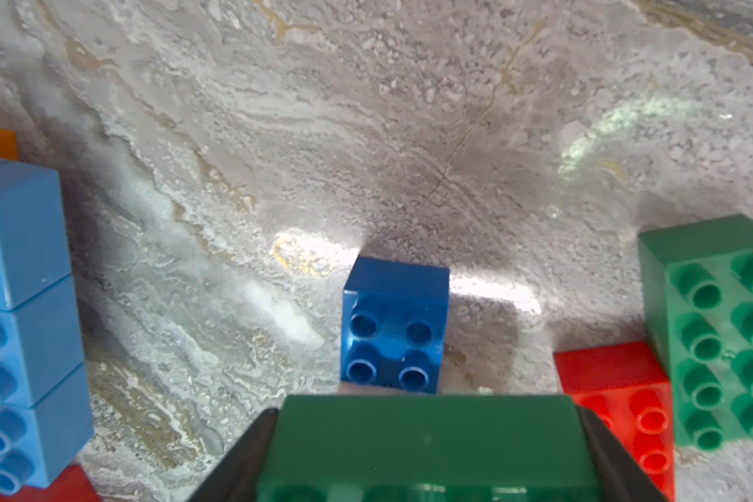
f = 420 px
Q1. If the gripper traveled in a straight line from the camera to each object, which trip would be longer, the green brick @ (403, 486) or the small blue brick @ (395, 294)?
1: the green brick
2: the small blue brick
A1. 2

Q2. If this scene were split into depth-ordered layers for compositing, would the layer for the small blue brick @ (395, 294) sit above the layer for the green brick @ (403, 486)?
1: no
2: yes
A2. 1

